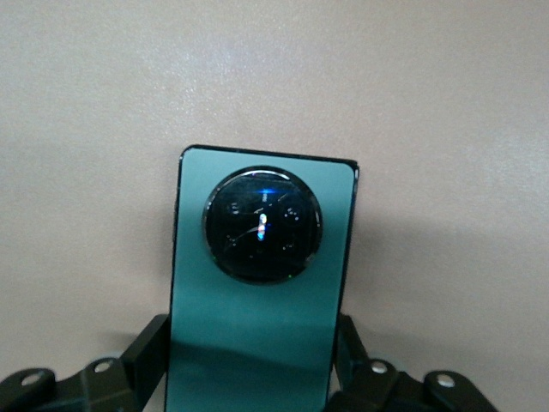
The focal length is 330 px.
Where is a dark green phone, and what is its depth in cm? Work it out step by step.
Location: (262, 229)
Endpoints: (173, 277), (342, 294)
Size in the image = √((342 − 173)² + (294 − 277)²) = 170 px
Actual size ≈ 6.9 cm
Distance = focal length × actual size ÷ size in the image = 330 × 6.9 ÷ 170 = 13.4 cm
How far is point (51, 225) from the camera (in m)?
0.144
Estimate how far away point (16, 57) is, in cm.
13.7
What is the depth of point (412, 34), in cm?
13.8
